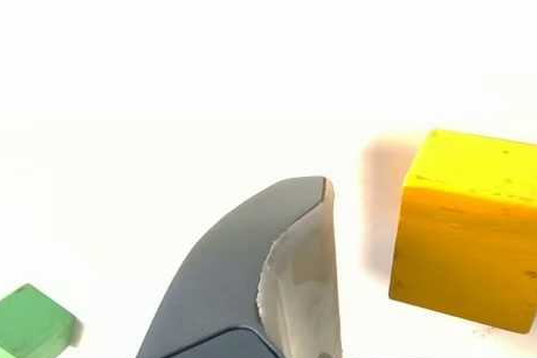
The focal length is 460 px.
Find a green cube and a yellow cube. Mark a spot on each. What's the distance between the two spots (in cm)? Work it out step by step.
Green cube: at (21, 334), depth ≈ 27.3 cm
Yellow cube: at (481, 228), depth ≈ 11.5 cm
Difference across the image ≈ 23.3 cm
Depth difference = 27.3 - 11.5 = 15.8 cm
Total distance = sqrt(difference across the image^2 + depth difference^2) = sqrt(23.3^2 + 15.8^2) = 28.2 cm
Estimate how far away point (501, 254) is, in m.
0.116
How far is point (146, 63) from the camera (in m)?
0.176
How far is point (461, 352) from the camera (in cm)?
19.2
